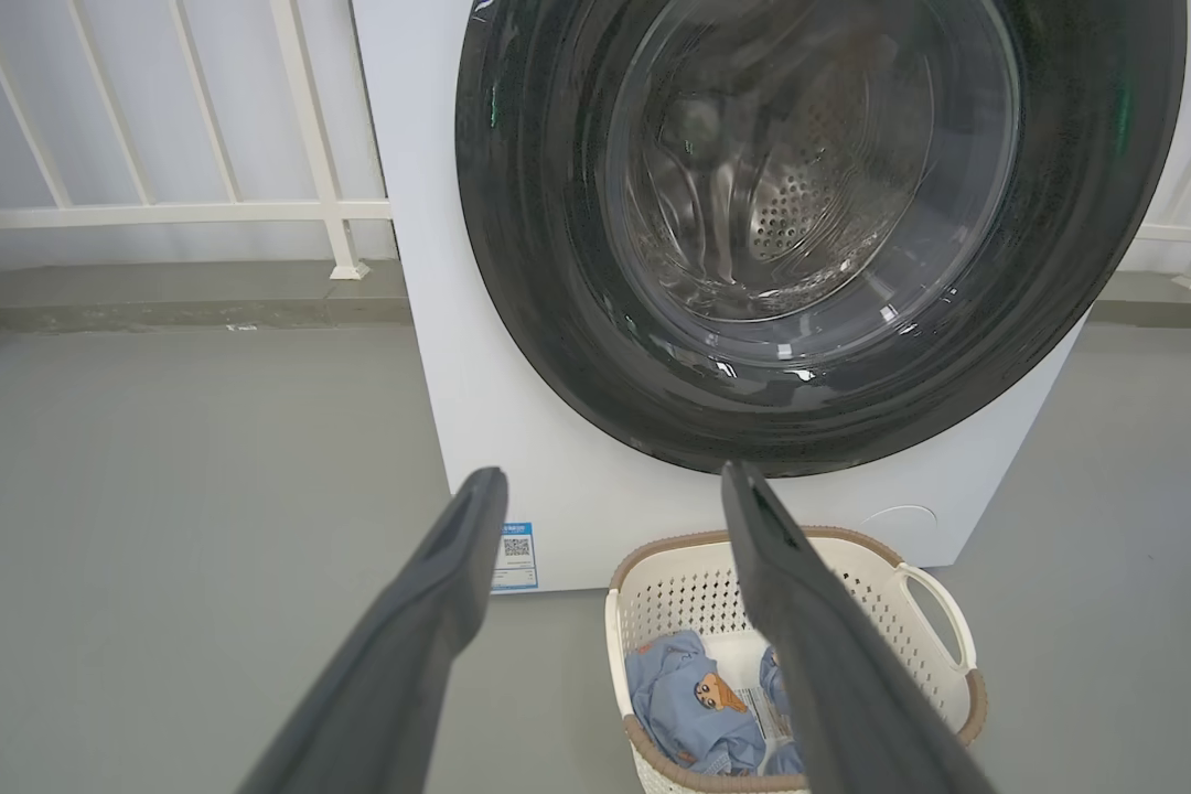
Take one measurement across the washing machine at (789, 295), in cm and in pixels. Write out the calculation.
Actual size ~ 50.6 cm
Endpoints: (409, 295), (1095, 295)
Size in pixels = 1095 - 409 = 686 px
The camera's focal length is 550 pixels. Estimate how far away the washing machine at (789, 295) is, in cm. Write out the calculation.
Depth = focal length * actual size / size in pixels = 550 * 50.6 / 686 = 40.6 cm
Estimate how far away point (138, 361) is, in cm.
102.0
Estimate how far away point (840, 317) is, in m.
0.468
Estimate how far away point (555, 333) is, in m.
0.397
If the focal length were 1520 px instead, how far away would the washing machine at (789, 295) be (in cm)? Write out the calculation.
Depth = focal length * actual size / size in pixels = 1520 * 50.6 / 686 = 112.1 cm
